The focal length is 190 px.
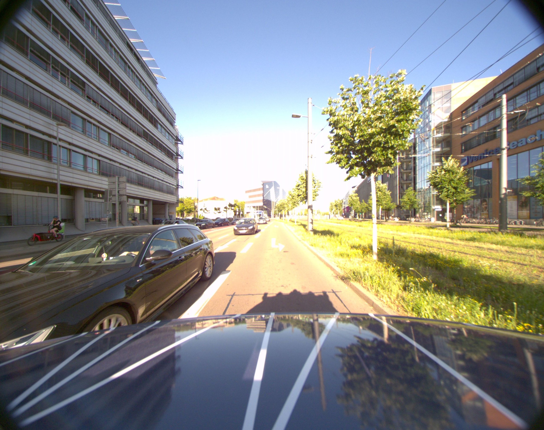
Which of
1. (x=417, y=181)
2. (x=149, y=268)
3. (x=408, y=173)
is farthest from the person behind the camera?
(x=408, y=173)

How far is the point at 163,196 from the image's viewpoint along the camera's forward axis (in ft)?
105

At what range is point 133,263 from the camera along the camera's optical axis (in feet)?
10.0

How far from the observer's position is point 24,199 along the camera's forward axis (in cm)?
1343

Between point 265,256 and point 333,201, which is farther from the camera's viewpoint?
point 333,201

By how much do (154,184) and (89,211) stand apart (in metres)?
11.4

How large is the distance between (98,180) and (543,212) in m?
52.5

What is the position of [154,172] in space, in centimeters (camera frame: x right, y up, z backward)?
(-1807, 672, -2911)

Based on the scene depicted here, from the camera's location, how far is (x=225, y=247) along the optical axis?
1058 cm

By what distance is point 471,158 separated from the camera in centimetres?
3518

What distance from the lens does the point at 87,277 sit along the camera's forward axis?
246cm

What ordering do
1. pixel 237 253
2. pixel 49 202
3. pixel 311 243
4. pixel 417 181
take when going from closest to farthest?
pixel 237 253 → pixel 311 243 → pixel 49 202 → pixel 417 181

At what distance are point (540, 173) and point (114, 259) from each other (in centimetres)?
3316

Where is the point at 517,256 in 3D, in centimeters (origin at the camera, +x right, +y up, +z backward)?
(1048, -166, -818)

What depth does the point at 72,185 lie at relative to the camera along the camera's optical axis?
627 inches

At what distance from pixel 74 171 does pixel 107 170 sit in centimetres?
392

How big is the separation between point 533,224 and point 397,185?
1333 inches

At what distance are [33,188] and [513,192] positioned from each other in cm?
5533

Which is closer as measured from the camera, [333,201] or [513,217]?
[513,217]

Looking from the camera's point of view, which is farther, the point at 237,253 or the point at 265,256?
the point at 237,253

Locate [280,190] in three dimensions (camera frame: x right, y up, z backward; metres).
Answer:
(2.86, 10.24, -72.72)

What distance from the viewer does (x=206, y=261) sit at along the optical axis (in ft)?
15.5

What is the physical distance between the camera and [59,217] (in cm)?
1435
